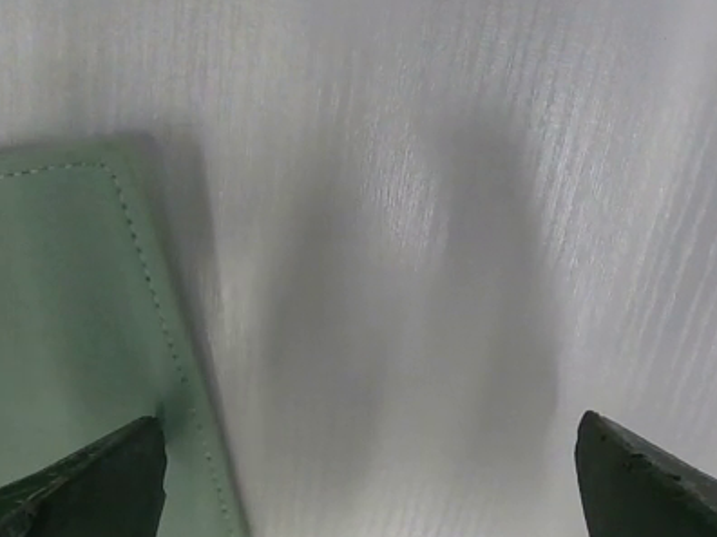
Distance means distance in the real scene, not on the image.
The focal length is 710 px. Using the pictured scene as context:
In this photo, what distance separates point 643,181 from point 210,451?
11.0 centimetres

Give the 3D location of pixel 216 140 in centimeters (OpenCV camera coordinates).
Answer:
(-2.7, -2.4, 13.9)

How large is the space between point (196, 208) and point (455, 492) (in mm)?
88

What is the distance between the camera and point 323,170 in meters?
0.142

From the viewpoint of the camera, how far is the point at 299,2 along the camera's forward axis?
13.3cm

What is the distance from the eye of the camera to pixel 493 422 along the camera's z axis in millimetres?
160

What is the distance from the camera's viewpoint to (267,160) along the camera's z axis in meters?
0.141

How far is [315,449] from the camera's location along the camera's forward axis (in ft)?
0.526

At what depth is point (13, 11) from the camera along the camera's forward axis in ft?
0.431

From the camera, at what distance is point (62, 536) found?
0.317 feet

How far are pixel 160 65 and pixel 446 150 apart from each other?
0.056 metres

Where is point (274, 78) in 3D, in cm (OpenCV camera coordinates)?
(-1.6, -3.5, 13.6)

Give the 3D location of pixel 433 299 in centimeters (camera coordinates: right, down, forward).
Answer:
(1.6, 0.7, 15.1)

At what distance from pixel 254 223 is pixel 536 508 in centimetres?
9.7

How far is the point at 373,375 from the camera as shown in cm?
15.5

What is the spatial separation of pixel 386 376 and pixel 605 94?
2.89 inches

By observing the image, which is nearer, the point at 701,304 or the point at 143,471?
the point at 143,471

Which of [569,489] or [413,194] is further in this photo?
[569,489]

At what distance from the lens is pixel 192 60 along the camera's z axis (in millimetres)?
135

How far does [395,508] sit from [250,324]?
58 mm

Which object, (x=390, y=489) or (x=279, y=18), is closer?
(x=279, y=18)
